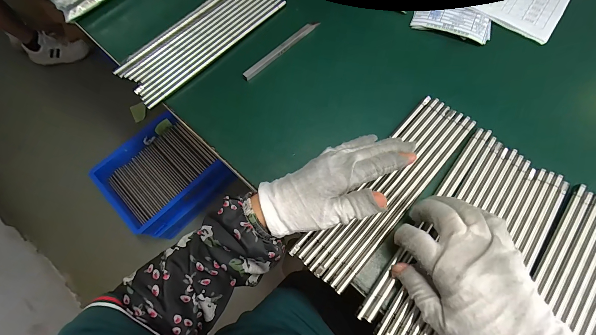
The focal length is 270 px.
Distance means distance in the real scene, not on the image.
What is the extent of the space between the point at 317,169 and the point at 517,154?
226mm

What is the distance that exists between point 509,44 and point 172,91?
1.451 ft

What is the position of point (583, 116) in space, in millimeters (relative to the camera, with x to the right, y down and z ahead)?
(338, -60, 316)

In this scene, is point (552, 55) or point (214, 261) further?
point (552, 55)

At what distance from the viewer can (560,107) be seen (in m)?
0.322

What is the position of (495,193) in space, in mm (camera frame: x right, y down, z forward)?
(207, 27, 279)

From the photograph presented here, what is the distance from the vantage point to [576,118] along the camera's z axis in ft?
1.033

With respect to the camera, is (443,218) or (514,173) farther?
(514,173)

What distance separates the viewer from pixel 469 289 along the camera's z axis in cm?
19.7

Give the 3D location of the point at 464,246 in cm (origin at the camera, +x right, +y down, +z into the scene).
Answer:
(13.1, 6.2, 20.9)

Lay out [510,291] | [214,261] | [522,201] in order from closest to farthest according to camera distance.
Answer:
[510,291] < [214,261] < [522,201]

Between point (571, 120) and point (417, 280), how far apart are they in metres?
0.281

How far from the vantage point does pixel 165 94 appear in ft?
1.105

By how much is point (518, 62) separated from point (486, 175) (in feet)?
0.563

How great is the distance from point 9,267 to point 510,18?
1.357 meters

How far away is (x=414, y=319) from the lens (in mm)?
239

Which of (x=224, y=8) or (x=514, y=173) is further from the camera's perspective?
(x=224, y=8)

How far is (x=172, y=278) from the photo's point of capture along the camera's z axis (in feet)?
0.780

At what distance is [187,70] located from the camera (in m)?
0.356

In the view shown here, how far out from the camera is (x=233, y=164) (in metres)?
0.305

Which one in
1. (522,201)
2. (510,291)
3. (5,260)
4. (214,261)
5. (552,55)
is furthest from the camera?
(5,260)

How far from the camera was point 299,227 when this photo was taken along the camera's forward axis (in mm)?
232

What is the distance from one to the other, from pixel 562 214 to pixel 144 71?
509mm
